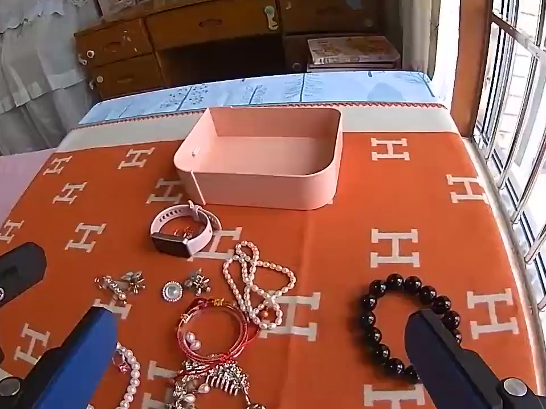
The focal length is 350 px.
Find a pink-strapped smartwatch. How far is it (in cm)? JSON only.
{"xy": [183, 245], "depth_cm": 32.8}
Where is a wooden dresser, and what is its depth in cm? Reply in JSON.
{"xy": [250, 24], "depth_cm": 107.7}
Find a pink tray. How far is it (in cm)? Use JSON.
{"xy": [272, 158], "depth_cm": 42.0}
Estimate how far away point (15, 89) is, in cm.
123.7
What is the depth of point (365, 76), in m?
0.543
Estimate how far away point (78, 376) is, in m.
0.080
